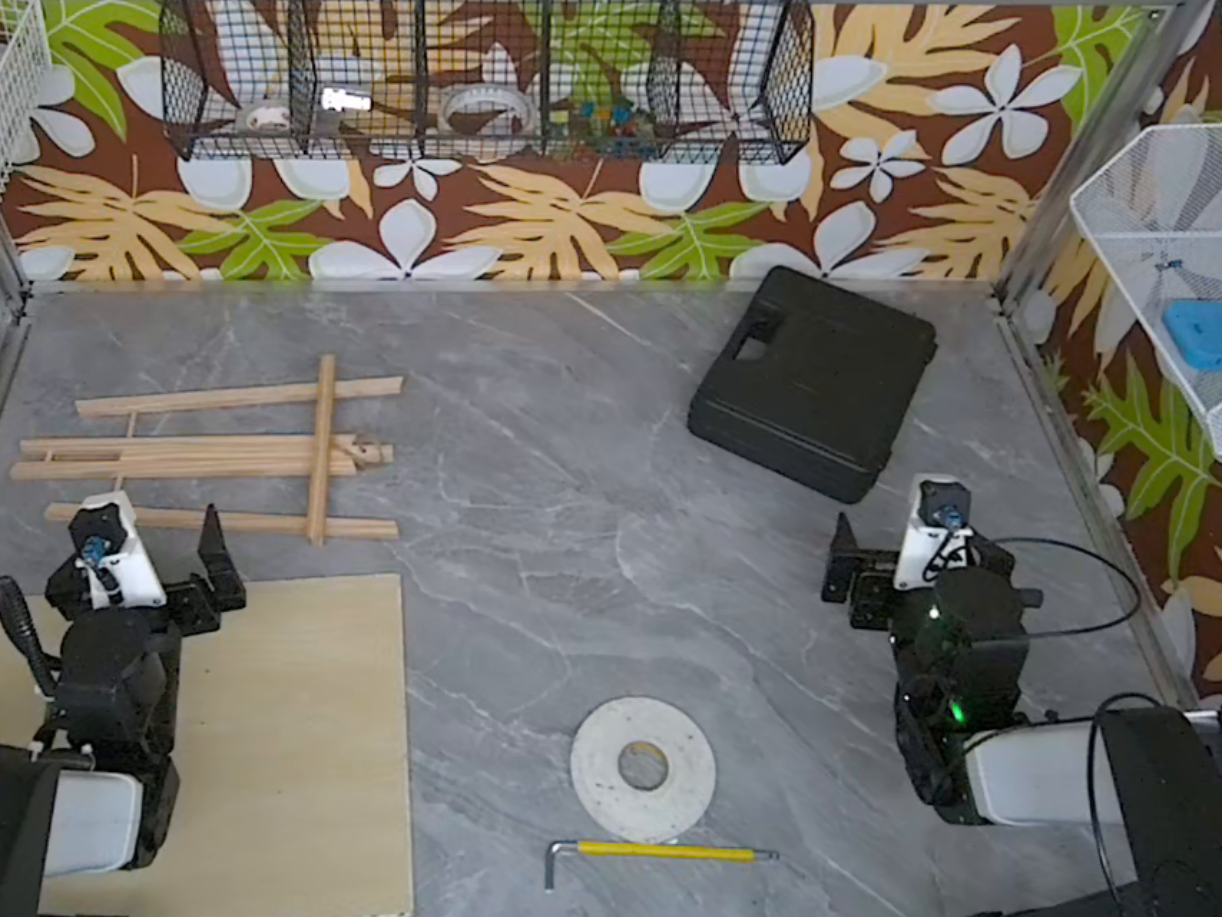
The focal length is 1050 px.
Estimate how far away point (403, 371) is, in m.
1.15
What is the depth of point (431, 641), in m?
0.95
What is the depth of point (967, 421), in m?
1.13
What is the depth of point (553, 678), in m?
0.94
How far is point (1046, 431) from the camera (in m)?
1.14
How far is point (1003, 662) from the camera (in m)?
0.69
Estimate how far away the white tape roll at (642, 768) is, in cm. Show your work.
Opposite edges: (591, 819), (693, 717)
True span ≈ 12.3 cm
Span in the image = sqrt((693 - 591)^2 + (819 - 717)^2) = 144 px
Depth = focal length * true span / span in the image = 1050 * 12.3 / 144 = 89.7 cm
